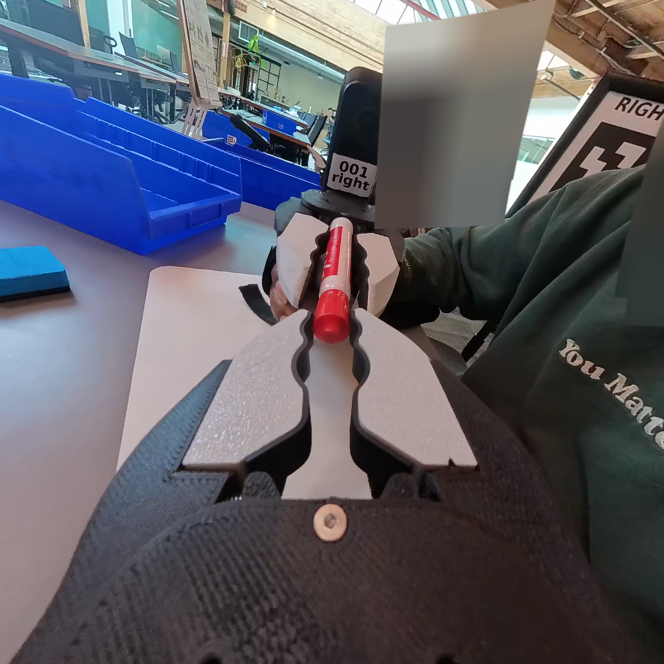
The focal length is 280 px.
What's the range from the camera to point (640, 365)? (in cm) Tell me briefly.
19.7 cm, roughly.
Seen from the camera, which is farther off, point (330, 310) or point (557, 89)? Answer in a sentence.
Point (557, 89) is the more distant one.
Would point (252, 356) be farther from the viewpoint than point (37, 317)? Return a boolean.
False
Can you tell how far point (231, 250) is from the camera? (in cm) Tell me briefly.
Approximately 40.2 cm.
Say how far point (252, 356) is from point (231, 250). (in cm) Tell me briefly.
Around 35.1 cm, point to point.
